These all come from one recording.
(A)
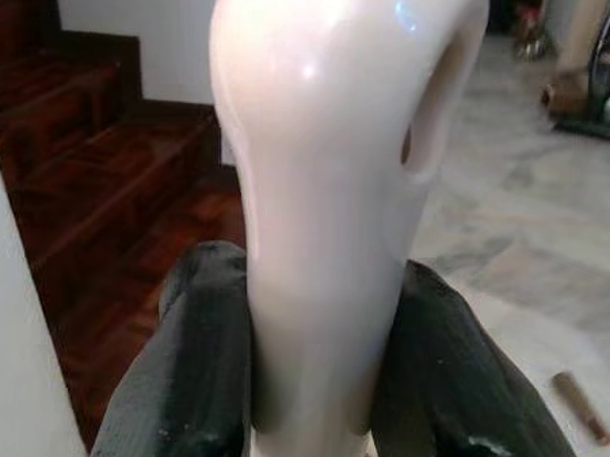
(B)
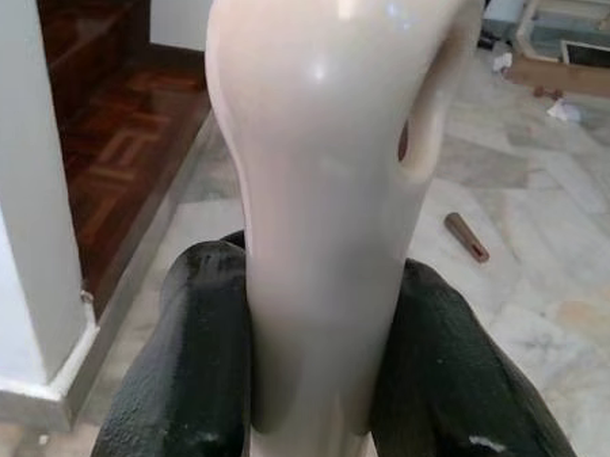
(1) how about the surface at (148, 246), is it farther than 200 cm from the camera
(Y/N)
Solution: N
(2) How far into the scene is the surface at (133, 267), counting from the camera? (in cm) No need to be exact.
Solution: about 101 cm
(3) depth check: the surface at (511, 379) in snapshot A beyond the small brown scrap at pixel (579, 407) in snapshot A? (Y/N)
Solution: N
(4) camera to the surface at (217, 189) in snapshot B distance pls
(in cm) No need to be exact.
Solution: about 136 cm
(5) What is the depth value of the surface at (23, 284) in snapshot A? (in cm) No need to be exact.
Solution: about 53 cm
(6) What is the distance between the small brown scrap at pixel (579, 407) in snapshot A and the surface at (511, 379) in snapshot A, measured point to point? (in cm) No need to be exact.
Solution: about 114 cm
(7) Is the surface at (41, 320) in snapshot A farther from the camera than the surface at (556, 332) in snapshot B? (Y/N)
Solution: N
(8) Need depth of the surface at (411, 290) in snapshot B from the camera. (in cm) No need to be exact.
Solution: about 8 cm
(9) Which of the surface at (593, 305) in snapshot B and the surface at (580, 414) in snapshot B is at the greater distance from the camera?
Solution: the surface at (593, 305) in snapshot B
